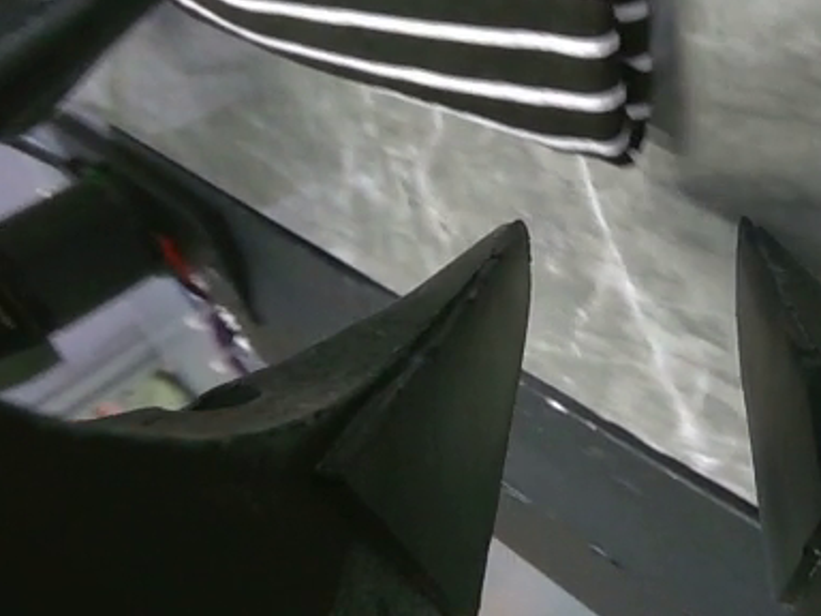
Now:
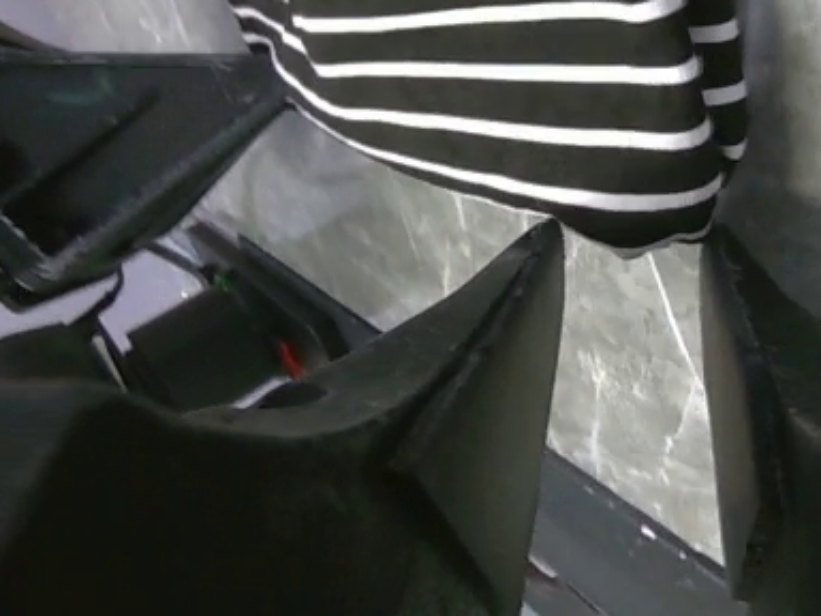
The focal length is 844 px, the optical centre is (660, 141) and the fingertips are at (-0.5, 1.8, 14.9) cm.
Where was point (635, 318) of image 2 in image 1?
[552, 190]
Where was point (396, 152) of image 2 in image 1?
[300, 45]
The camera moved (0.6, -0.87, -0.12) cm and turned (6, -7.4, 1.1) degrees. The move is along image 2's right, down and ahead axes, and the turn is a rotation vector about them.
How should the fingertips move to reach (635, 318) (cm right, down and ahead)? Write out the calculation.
Same point in image 1: (552, 190)
Lens distortion: small
With the camera's turn undone = (552, 190) rotated by (-6, 7.4, -1.1) degrees = (663, 280)
Parallax in y = 280 − 318 = -38 px
Pixels from centre = 280 − 141 = 139 px
Depth = (focal length × move down − pixels from centre × move ahead) ÷ parallax = (844 × (-0.87) − 139 × (-0.12)) ÷ (-38) = (-734.28 − (-16.68)) ÷ (-38) = -717.6 ÷ (-38) = 18.9 cm
Right of the camera = (x − centre x) × depth ÷ focal length = (635 − 660) × 18.9 ÷ 844 = -0.6 cm
Down from the camera = (y − centre y) × depth ÷ focal length = (318 − 141) × 18.9 ÷ 844 = 4.0 cm
Offset = (right, down, depth) − fingertips = (-0.6, 4.0, 18.9) − (-0.5, 1.8, 14.9) = (-0.1, 2.2, 4.0) cm
Between the fingers? no
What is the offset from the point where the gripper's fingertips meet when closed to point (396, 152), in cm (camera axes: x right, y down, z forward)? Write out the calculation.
Same point in image 1: (300, 45)
Lens distortion: small
With the camera's turn undone = (300, 45) rotated by (-6, 7.4, -1.1) degrees = (424, 142)
Parallax in x = 424 − 396 = 28 px
Pixels from centre = 424 − 660 = -236 px
Depth = (focal length × move right − pixels from centre × move ahead) ÷ parallax = (844 × 0.6 − (-236) × (-0.12)) ÷ 28 = (506.4 − 28.32) ÷ 28 = 478.08 ÷ 28 = 17.1 cm
Right of the camera = (x − centre x) × depth ÷ focal length = (396 − 660) × 17.1 ÷ 844 = -5.3 cm
Down from the camera = (y − centre y) × depth ÷ focal length = (152 − 141) × 17.1 ÷ 844 = 0.2 cm
Offset = (right, down, depth) − fingertips = (-5.3, 0.2, 17.1) − (-0.5, 1.8, 14.9) = (-4.8, -1.6, 2.2) cm
Between the fingers? no
